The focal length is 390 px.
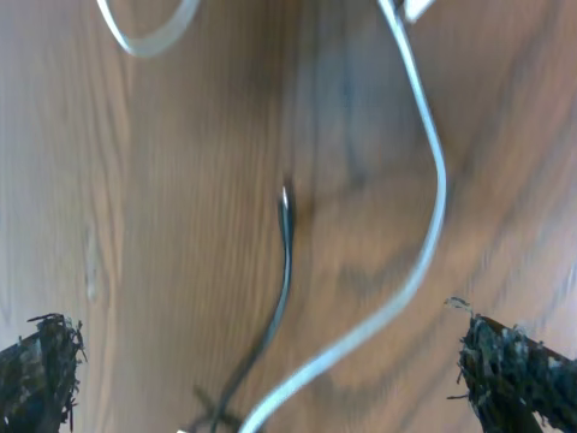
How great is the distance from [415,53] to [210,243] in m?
0.159

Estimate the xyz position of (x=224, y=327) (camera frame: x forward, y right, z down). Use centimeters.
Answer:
(26.1, -4.4, 7.5)

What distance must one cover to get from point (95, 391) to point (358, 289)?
33.3 centimetres

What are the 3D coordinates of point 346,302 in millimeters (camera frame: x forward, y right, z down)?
(205, 30, 45)

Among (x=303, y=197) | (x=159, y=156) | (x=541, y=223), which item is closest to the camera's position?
(x=541, y=223)

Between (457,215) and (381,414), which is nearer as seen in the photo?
(457,215)

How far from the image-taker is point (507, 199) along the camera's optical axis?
157mm

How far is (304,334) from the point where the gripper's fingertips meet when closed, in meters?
0.135

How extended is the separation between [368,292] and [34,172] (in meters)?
0.349

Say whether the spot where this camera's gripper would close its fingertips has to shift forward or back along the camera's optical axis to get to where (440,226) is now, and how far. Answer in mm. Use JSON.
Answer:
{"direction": "forward", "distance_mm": 78}

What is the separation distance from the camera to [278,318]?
0.764 feet

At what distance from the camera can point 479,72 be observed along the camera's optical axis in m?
0.154

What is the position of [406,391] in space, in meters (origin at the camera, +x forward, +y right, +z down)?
(0.197, 0.058, 0.086)

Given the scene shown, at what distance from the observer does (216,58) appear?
21.9cm

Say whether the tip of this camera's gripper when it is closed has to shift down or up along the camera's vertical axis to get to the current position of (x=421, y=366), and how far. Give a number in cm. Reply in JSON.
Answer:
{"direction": "down", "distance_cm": 3.7}

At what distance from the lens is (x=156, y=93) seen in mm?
252

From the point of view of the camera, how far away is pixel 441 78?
0.161m

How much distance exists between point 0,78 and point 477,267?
0.452 meters

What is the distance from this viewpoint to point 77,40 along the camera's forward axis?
288 mm

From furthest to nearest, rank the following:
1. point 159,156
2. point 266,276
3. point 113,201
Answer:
1. point 113,201
2. point 159,156
3. point 266,276

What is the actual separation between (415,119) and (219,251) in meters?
0.141

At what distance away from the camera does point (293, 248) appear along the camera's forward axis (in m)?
0.217

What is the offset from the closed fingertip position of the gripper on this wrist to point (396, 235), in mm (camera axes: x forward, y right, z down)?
(89, 57, -26)

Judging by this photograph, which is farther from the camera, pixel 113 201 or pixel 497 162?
pixel 113 201

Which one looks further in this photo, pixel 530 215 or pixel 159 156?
pixel 159 156

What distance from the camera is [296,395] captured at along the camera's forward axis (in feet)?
0.778

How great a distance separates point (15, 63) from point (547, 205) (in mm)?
430
